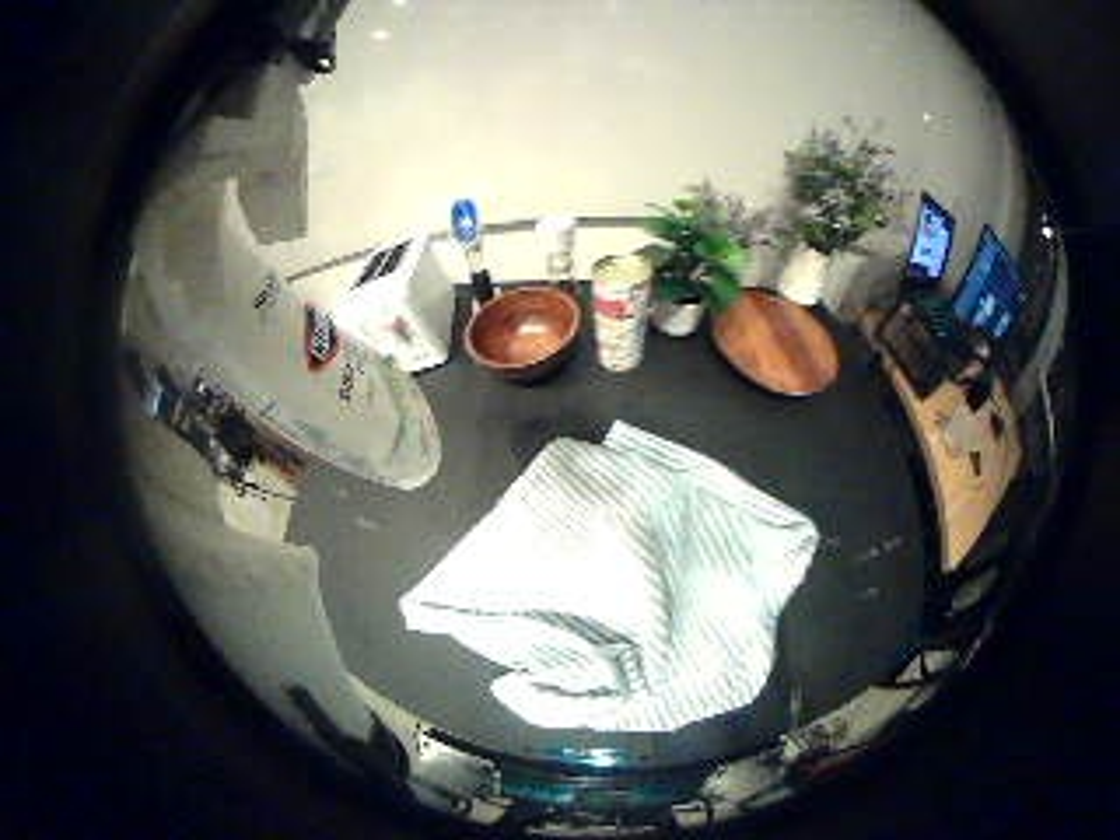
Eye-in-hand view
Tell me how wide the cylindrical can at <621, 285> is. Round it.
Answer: Probably around 7 cm.
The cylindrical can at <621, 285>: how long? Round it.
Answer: 17 cm.
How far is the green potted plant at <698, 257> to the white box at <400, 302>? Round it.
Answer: Best guess: 47 cm.
